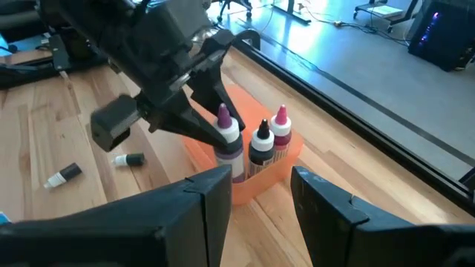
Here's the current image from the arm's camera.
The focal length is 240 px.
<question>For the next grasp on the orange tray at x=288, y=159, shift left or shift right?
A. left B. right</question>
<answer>B. right</answer>
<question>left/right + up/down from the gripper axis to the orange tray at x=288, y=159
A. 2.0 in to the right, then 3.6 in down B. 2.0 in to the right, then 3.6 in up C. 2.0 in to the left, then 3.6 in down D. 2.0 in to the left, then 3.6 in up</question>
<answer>A. 2.0 in to the right, then 3.6 in down</answer>
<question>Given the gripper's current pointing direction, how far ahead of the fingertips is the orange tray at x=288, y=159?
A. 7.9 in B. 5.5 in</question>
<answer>A. 7.9 in</answer>
